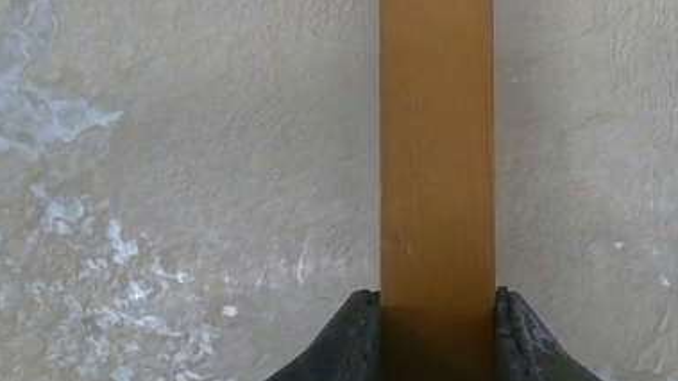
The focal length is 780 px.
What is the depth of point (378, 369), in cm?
12.3
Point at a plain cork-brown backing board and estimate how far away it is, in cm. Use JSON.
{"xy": [435, 195], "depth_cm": 12.6}
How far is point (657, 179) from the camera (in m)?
0.162
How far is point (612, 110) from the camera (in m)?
0.163
